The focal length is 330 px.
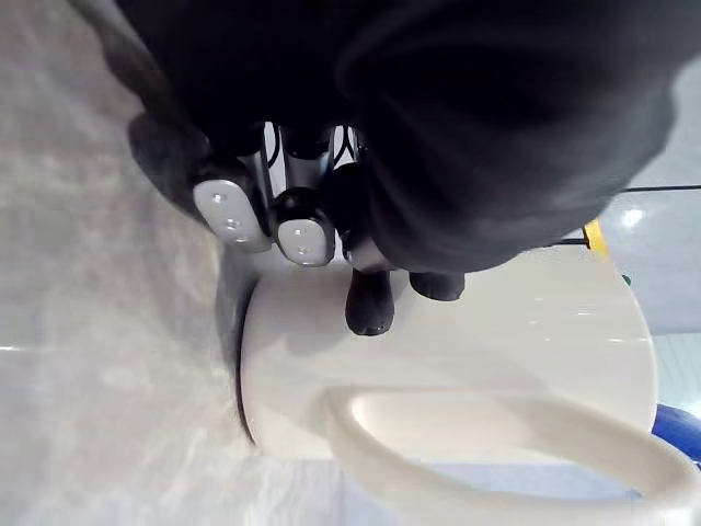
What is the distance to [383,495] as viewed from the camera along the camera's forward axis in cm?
8.4

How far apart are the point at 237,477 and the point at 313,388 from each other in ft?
0.174

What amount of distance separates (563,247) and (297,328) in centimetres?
11.3

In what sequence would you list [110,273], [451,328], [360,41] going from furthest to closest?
[451,328]
[110,273]
[360,41]

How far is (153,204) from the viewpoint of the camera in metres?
0.092

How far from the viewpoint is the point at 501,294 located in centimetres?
12.4

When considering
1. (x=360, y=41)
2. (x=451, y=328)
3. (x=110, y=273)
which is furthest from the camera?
(x=451, y=328)

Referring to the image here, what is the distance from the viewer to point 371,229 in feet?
0.283

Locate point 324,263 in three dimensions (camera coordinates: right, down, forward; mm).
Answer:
(-12, -4, 113)

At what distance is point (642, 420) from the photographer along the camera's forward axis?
0.112m

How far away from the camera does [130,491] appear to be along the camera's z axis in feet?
0.270

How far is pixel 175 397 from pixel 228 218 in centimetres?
5.5

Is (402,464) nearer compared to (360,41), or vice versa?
(360,41)

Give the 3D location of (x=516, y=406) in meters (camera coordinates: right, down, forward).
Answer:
(0.055, 0.045, 0.115)

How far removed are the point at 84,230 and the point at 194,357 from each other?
0.053 m

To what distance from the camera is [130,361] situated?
83mm

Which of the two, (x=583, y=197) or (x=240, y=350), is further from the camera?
(x=240, y=350)

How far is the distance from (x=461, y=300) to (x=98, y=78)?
121 millimetres

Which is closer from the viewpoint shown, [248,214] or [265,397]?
[248,214]

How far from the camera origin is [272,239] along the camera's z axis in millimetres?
113

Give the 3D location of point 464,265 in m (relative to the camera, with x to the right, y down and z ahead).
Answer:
(0.026, -0.002, 0.080)

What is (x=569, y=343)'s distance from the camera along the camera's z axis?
11.6 centimetres
